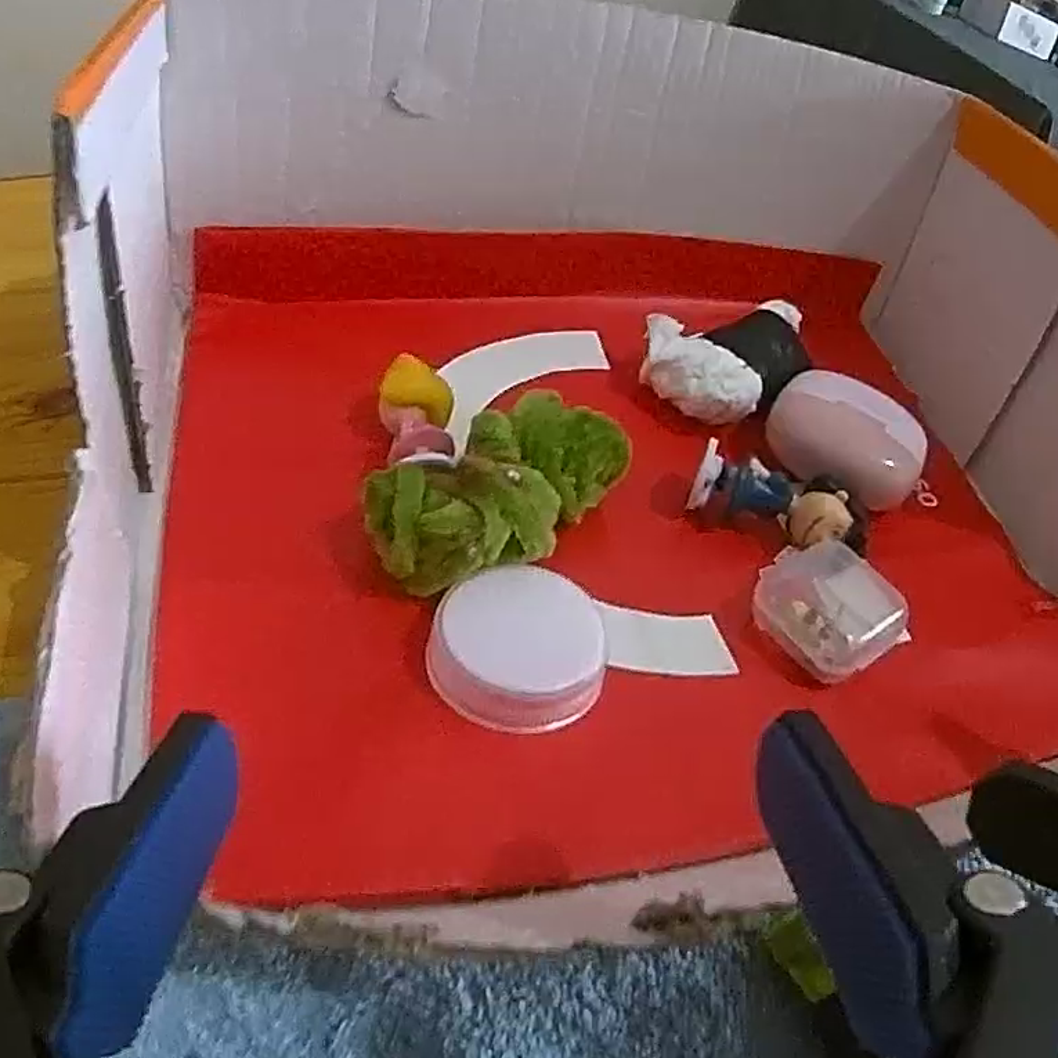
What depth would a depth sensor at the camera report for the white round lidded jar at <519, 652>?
Looks like 176 millimeters.

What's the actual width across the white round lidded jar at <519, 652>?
38 millimeters or so.

